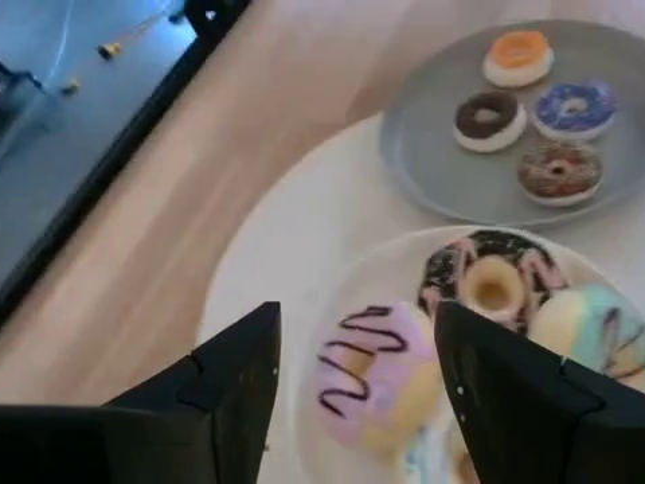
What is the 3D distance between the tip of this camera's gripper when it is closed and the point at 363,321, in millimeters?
141

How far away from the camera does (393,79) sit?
42.2 cm

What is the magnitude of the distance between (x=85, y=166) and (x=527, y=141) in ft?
8.482

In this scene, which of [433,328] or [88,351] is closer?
[433,328]

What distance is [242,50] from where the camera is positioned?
55.0cm

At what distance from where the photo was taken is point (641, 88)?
30.4cm

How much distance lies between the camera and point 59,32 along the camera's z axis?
11.865 ft

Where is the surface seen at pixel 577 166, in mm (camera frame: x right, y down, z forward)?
(161, -48, 280)

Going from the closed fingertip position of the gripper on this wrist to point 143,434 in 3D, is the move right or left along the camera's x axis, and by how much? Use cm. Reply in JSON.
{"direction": "left", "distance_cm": 2.2}

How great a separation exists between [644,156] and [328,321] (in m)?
0.224

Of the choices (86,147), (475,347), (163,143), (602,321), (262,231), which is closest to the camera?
(475,347)

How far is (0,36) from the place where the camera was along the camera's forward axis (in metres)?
3.951

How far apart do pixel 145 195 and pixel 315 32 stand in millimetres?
273

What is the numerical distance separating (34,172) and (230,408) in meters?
3.077

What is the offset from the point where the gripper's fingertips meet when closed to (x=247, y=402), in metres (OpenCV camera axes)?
(-0.019, 0.008, -0.034)

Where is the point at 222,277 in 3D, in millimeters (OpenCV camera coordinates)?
(-83, 29, 355)

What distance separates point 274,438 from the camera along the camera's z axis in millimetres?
271

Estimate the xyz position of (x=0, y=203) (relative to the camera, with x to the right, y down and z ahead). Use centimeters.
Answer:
(-193.1, -23.0, 250.9)

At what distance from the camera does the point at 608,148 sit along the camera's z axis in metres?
0.291

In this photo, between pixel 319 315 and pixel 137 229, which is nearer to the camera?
pixel 319 315

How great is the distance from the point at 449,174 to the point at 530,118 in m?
0.070

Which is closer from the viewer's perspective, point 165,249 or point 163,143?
point 165,249

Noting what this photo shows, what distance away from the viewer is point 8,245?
7.386 feet

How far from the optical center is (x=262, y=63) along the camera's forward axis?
51.7 cm

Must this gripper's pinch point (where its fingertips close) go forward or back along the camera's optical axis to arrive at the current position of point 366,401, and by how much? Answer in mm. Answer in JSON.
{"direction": "forward", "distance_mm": 100}

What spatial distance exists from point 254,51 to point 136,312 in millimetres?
351

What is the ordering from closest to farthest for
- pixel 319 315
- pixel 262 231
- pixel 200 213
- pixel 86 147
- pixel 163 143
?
pixel 319 315 → pixel 262 231 → pixel 200 213 → pixel 163 143 → pixel 86 147
